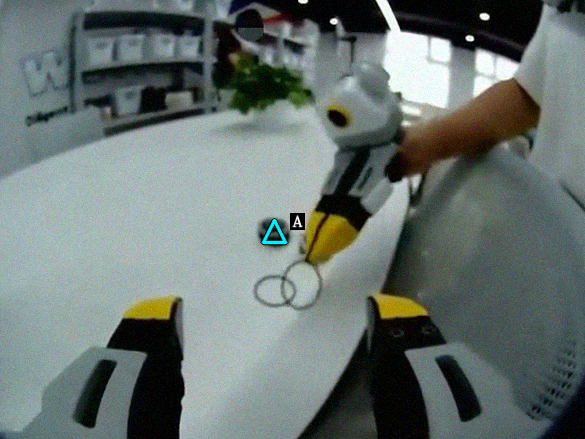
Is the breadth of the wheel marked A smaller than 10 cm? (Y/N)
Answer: Y.
